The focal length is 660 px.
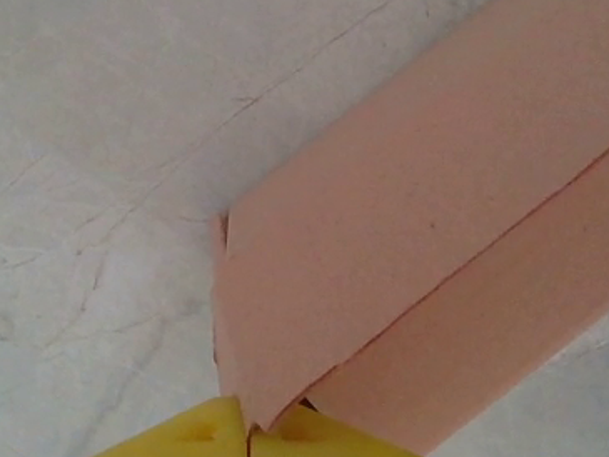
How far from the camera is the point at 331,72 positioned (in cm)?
21.0

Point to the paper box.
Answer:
(471, 219)

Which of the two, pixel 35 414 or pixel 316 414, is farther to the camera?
pixel 35 414

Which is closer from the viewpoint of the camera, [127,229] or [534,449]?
[127,229]

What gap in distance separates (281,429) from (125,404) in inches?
6.01

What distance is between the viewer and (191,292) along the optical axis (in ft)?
0.706

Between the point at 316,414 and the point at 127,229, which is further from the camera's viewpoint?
the point at 127,229

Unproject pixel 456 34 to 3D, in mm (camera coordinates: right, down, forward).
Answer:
(47, -61, 207)

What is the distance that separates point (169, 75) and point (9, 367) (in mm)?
111

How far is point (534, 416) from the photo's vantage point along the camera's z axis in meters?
0.230

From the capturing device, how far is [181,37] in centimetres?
20.5

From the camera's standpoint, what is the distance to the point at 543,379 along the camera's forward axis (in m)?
0.228

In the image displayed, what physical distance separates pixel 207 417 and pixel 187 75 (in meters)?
0.145

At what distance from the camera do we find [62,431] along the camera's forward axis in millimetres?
218

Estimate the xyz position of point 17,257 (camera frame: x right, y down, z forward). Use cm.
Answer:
(-9.5, 1.0, 21.0)

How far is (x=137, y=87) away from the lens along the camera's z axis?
0.206 metres

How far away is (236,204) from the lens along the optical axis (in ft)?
0.695

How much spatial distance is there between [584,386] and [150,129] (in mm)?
167
